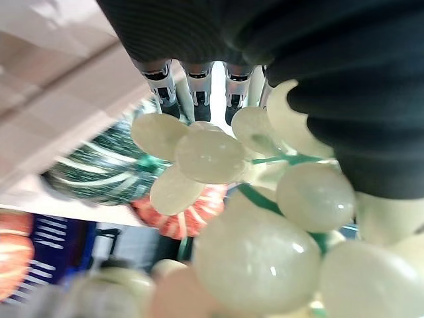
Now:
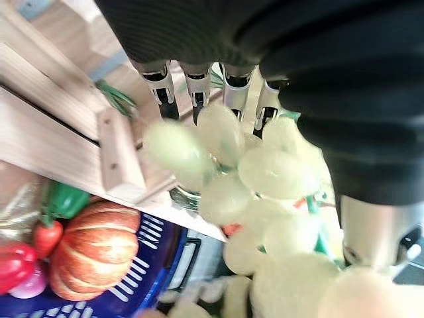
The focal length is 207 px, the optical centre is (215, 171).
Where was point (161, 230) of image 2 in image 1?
[65, 227]
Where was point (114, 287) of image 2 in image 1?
[10, 297]
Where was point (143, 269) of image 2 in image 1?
[47, 272]
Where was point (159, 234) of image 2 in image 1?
[64, 232]
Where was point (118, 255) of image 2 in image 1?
[1, 263]
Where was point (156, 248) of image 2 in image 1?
[61, 247]
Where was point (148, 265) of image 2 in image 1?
[53, 268]
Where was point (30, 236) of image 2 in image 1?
out of view
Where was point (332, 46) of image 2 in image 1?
on the gripper
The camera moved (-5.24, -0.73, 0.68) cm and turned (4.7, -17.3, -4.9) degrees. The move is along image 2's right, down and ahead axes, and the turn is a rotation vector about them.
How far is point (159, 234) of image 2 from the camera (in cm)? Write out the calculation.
Same point in image 1: (64, 232)
Lens distortion: small
With the camera's turn undone = (64, 232) rotated by (-4.7, 17.3, 4.9) degrees = (138, 231)
Disparity in x = 138 - 159 = -21 px
Pixels from centre = 138 - 215 = -77 px
Depth = (focal length * move right - pixels from centre * move ahead) / disparity = (207 * (-5.24) - (-77) * 0.68) / (-21) = (-1084.68 - (-52.36)) / (-21) = -1032.32 / (-21) = 49.2 cm
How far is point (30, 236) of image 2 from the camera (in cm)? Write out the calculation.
Same point in image 1: out of view, so can't triangulate
Depth: about 34.2 cm
